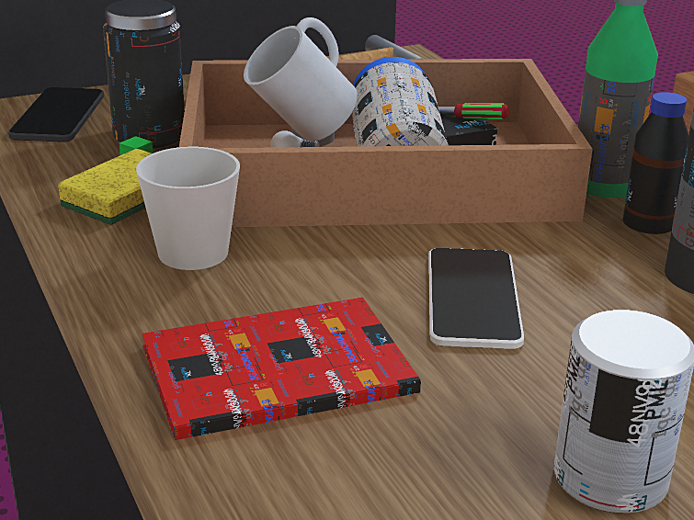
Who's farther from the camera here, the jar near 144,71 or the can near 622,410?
the jar
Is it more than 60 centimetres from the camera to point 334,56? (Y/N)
Y
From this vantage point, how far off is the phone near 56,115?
~124.6 centimetres
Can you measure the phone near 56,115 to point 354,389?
~62.4 centimetres
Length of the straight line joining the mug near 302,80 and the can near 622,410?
~52.6 centimetres
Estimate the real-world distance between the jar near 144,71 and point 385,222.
~31.1 centimetres
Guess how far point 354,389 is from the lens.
~78.5 centimetres
